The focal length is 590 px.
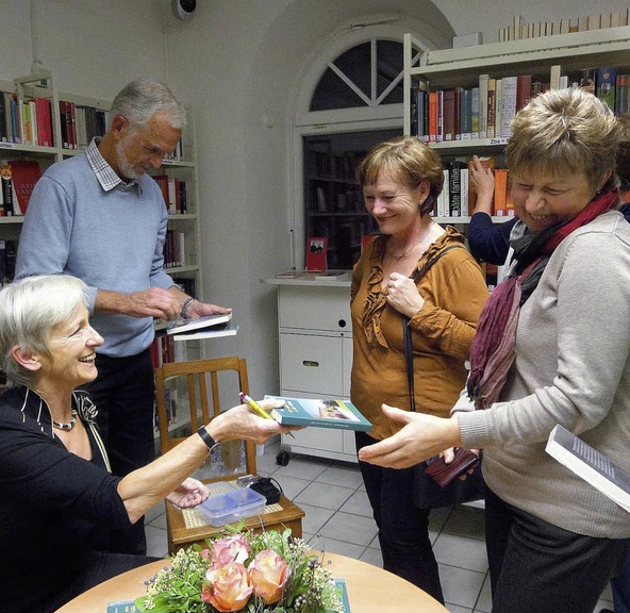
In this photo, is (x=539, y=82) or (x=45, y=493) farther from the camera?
(x=539, y=82)

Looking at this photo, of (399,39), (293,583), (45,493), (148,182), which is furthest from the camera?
(399,39)

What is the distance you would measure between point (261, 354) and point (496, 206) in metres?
1.91

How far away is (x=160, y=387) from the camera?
91.2 inches

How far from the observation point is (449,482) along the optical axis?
56.5 inches

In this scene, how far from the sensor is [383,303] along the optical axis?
1.72 meters

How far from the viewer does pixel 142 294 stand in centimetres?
196

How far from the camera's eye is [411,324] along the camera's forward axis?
5.35 ft

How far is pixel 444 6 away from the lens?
3.05 m

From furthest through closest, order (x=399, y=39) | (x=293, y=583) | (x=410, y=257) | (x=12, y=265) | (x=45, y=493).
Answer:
(x=399, y=39) → (x=12, y=265) → (x=410, y=257) → (x=45, y=493) → (x=293, y=583)

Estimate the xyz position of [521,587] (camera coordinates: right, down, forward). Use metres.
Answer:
(0.39, 0.53, 1.11)

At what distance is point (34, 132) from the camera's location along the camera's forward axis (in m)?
2.75

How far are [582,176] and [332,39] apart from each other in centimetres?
318

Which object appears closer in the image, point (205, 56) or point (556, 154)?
point (556, 154)

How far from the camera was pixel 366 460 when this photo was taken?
1.21m

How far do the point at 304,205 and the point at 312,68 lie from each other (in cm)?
90

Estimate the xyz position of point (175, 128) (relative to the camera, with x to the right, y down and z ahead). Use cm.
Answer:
(-50, -63, 212)

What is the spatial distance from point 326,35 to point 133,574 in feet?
11.4

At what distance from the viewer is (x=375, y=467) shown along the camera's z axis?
183 centimetres

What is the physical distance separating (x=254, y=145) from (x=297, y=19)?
0.78m

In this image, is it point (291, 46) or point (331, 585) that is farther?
point (291, 46)

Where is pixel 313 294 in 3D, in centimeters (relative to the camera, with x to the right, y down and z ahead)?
(-1, -7, 342)

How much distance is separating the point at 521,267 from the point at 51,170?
5.25ft
